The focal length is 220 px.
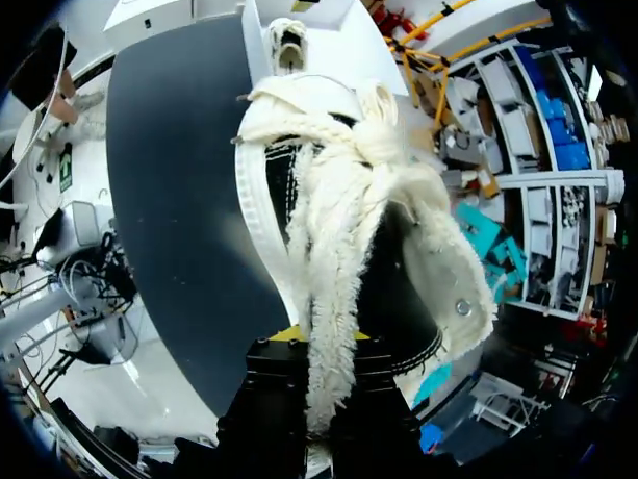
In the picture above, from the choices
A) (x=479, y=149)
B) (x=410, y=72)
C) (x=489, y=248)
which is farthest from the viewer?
(x=410, y=72)

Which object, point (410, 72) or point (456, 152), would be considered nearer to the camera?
point (456, 152)

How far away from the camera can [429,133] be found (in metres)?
1.431

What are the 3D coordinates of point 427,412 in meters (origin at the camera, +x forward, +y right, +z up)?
(0.881, 0.637, -1.025)

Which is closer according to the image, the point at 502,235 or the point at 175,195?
the point at 175,195

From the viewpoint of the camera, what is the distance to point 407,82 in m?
1.507

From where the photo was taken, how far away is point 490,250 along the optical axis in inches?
45.32

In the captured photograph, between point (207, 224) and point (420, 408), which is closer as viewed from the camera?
point (207, 224)

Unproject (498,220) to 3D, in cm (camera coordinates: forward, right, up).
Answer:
(152.6, 163.8, 17.6)

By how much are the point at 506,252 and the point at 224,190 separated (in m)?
1.662

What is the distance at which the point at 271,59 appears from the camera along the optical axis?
26.3cm

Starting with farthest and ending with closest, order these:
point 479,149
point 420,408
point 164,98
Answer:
1. point 479,149
2. point 420,408
3. point 164,98

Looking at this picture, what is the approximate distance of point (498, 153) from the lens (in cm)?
151.4

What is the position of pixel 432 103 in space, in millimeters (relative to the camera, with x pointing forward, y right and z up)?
(1499, 1005, 1208)

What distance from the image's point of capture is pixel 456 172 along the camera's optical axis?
4.547ft

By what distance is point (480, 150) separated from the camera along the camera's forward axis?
1350 mm

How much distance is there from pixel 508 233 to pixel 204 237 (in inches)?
66.43

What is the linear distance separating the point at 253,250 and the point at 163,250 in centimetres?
18.3

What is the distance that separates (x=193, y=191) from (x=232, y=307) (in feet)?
0.789

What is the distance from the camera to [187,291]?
368 mm

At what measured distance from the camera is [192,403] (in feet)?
3.254

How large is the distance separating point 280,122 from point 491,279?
1.526m

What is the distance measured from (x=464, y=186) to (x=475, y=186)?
10.9cm
